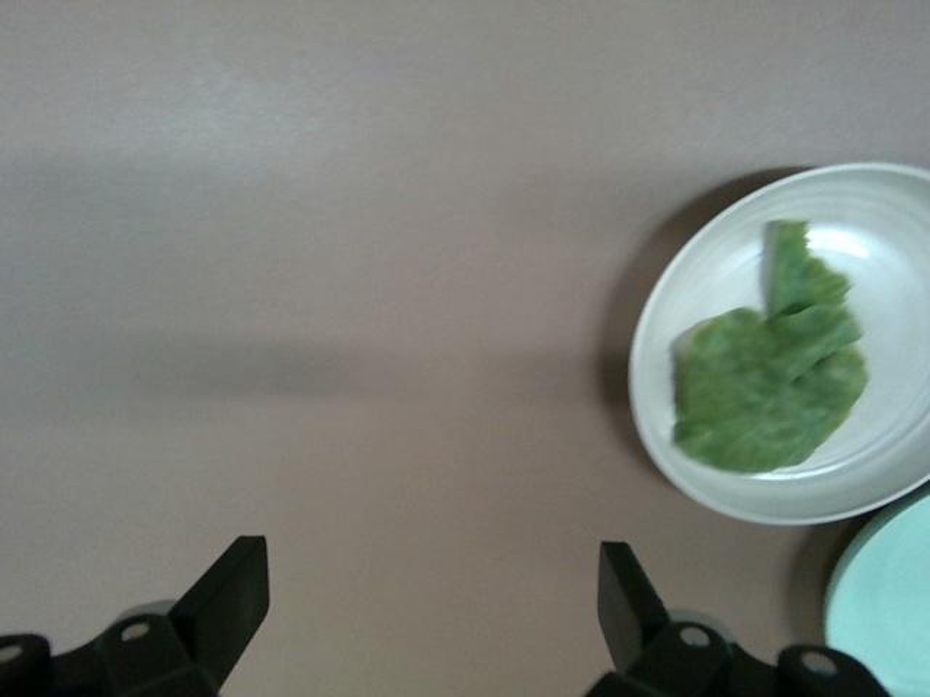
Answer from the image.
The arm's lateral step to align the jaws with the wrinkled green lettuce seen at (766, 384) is 170 millimeters right.
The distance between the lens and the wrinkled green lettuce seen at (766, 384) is 301 millimeters.
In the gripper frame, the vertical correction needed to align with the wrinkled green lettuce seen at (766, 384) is 34 millimeters up.
